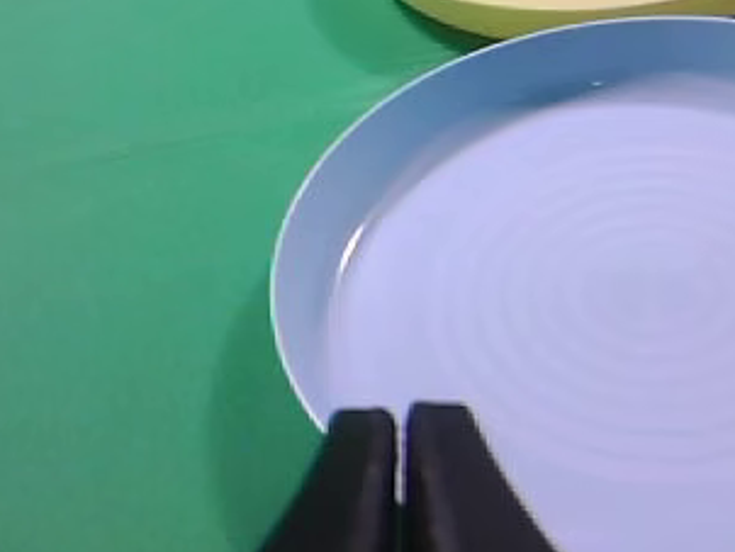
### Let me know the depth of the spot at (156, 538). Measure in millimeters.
About 292 mm.

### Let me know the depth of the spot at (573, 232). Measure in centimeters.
About 33.6 cm.

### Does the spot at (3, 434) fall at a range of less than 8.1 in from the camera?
No.

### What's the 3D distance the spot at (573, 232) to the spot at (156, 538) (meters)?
About 0.138 m.

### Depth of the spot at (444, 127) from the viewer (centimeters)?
About 36.3 cm.

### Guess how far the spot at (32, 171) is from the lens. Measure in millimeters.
About 405 mm.

